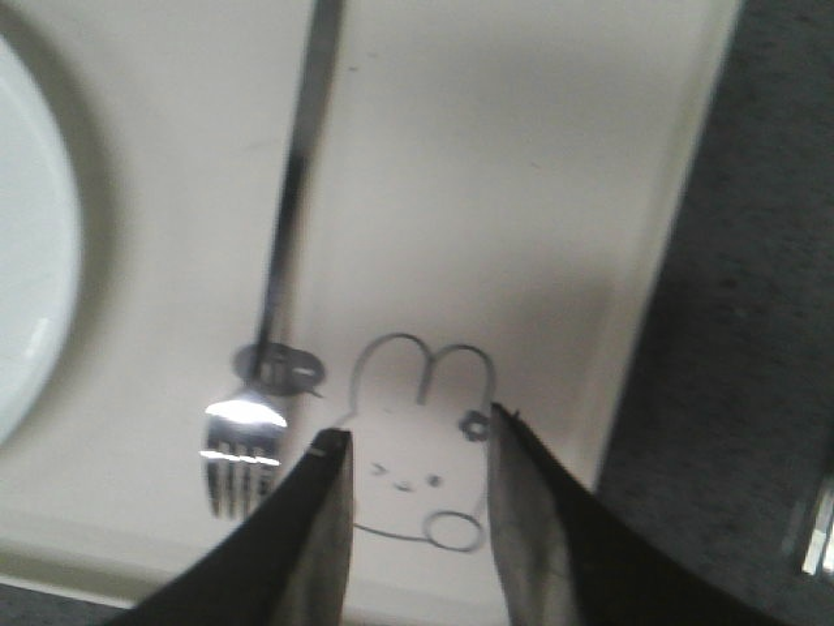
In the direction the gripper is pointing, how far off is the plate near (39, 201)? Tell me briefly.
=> 10.3 centimeters or so.
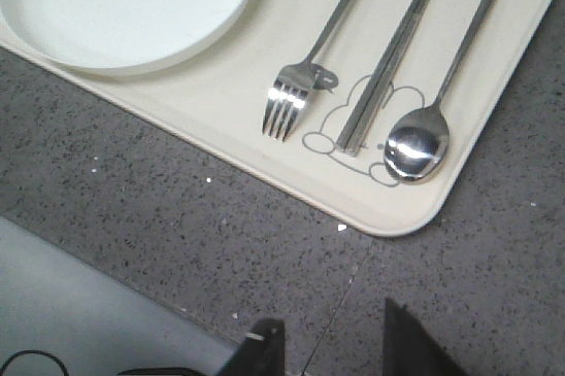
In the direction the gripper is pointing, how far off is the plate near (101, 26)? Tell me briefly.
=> 27.9 centimeters or so.
